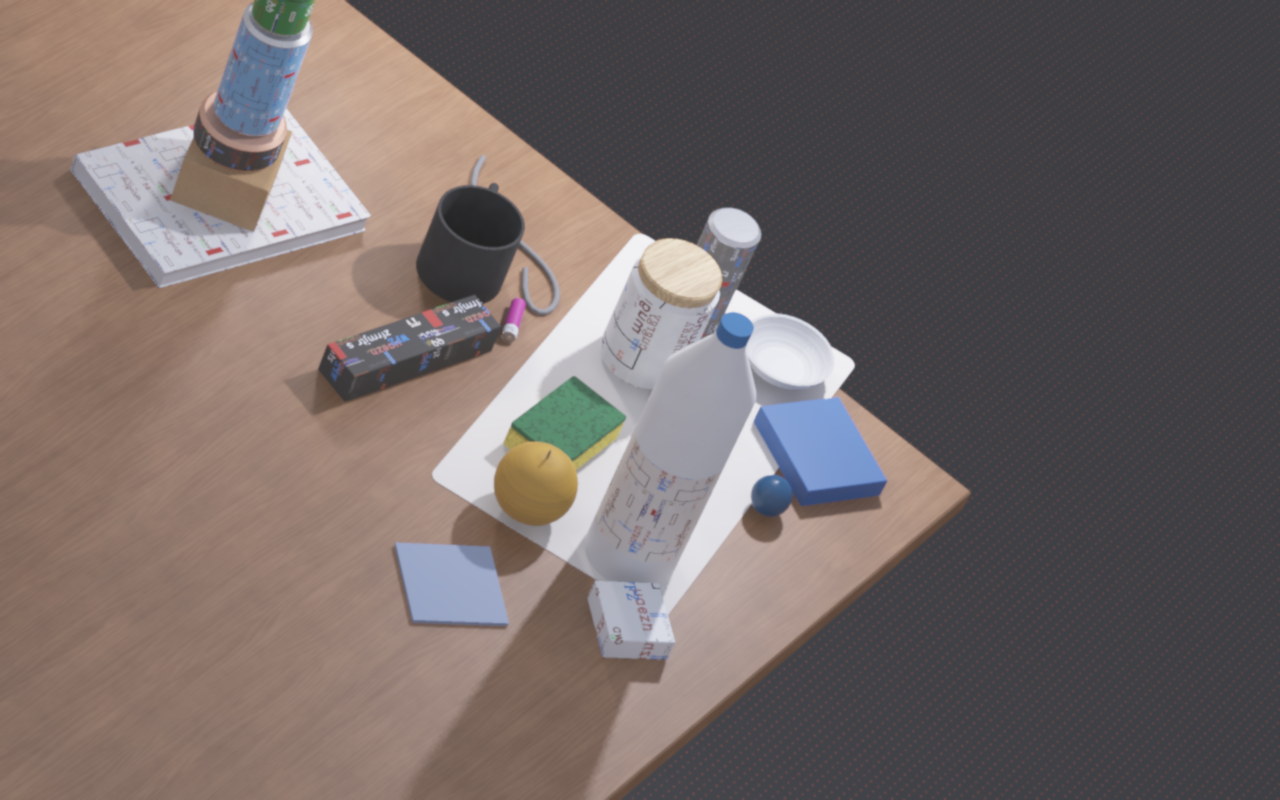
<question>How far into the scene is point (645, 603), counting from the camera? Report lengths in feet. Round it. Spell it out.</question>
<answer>thirteen feet</answer>
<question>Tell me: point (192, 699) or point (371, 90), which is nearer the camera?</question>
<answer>point (192, 699)</answer>
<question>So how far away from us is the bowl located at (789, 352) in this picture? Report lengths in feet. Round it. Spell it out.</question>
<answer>fourteen feet</answer>
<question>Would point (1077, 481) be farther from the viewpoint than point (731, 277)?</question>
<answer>yes</answer>
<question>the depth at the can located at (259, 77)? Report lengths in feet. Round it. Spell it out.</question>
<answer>thirteen feet</answer>
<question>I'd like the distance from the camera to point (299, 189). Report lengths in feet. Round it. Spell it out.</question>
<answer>fourteen feet</answer>
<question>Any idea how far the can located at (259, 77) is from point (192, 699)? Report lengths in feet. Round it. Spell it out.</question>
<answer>two feet</answer>
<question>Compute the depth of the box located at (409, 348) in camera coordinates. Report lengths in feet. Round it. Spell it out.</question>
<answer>thirteen feet</answer>
